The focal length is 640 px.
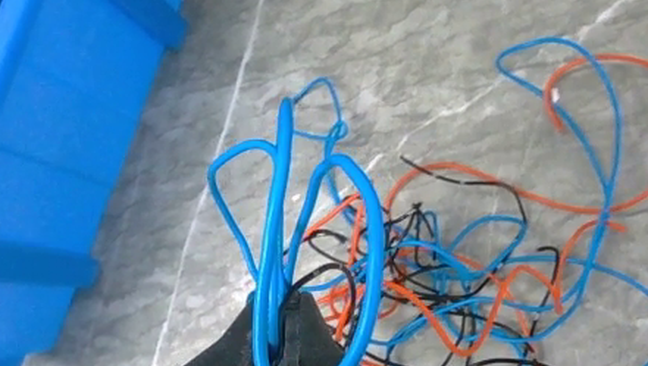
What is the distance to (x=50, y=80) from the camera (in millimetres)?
273

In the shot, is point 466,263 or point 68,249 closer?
point 466,263

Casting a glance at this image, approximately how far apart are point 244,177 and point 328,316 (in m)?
0.084

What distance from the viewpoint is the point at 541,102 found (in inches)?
11.68

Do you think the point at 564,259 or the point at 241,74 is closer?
the point at 564,259

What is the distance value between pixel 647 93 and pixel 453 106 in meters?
0.084

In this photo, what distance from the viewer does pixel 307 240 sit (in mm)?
306

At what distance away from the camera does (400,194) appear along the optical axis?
0.999ft

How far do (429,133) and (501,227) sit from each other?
56mm

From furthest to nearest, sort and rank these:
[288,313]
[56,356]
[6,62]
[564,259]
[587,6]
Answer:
[56,356]
[587,6]
[564,259]
[6,62]
[288,313]

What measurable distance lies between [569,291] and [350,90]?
139 mm

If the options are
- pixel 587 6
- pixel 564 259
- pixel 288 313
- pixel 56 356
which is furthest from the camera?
pixel 56 356

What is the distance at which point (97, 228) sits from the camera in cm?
34.2

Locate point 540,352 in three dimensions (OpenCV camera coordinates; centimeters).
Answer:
(9.4, 7.3, 27.5)

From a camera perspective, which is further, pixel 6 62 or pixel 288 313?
pixel 6 62

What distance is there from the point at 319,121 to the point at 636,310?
0.168 m

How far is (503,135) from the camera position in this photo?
0.298 m

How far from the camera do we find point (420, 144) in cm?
30.7

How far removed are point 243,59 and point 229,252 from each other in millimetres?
102

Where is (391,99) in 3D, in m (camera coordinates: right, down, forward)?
(0.033, -0.040, 0.315)

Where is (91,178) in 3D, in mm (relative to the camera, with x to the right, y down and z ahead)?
(-118, -2, 321)

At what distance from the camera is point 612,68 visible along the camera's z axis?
29.2cm

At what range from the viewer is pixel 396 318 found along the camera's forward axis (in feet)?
0.962
